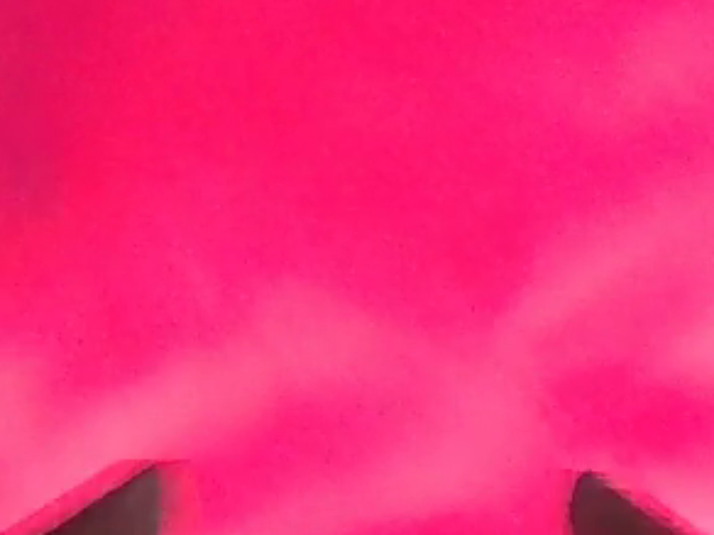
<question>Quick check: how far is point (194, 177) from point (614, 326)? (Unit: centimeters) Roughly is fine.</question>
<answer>9 centimeters</answer>
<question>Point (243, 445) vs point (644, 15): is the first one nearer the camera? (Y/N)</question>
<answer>N</answer>
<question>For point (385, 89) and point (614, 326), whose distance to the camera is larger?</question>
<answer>point (614, 326)</answer>
